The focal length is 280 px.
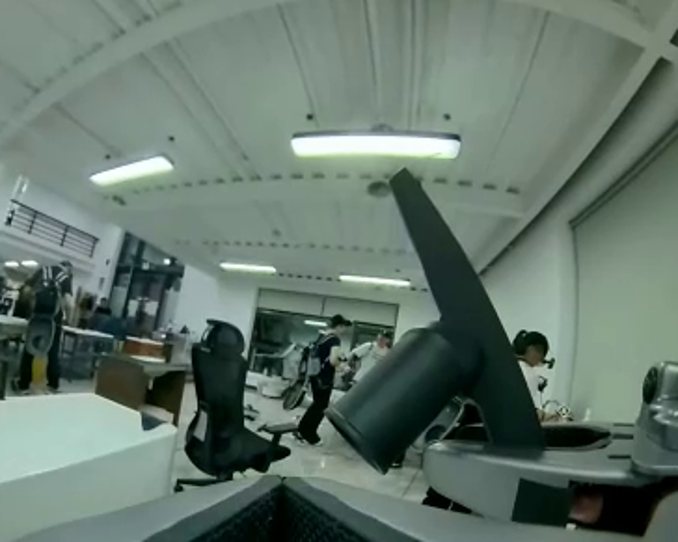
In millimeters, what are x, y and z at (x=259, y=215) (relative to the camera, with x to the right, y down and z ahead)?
(-1088, -817, 3933)

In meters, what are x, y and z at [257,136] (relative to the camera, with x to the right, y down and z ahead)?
(-0.685, -1.248, 2.478)

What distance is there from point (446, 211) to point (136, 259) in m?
4.97

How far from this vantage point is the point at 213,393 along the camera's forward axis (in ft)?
4.24

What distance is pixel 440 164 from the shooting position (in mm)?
2581

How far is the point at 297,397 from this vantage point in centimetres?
272.1

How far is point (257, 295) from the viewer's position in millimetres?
4802

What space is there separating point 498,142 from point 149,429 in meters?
3.01

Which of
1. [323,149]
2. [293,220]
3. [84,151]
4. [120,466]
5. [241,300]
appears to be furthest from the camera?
[241,300]

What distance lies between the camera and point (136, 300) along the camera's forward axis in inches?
164.07

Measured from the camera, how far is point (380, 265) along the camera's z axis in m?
4.75

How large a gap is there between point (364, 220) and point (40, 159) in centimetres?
425.8

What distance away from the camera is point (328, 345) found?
3009 mm

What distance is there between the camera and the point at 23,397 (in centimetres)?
73.0

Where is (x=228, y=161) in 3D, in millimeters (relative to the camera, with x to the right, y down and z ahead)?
(-1111, -1202, 2828)

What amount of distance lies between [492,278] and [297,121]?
3203 mm

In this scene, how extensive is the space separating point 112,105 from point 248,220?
7.985 ft

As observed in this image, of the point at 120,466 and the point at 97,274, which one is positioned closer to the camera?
the point at 120,466

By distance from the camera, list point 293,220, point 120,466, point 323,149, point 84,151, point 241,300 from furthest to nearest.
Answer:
point 241,300 → point 293,220 → point 84,151 → point 323,149 → point 120,466

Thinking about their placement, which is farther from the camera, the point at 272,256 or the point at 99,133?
the point at 272,256

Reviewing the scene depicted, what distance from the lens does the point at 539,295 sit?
2560 mm

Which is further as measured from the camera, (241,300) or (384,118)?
(241,300)

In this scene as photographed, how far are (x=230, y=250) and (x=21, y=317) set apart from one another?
344.1 centimetres
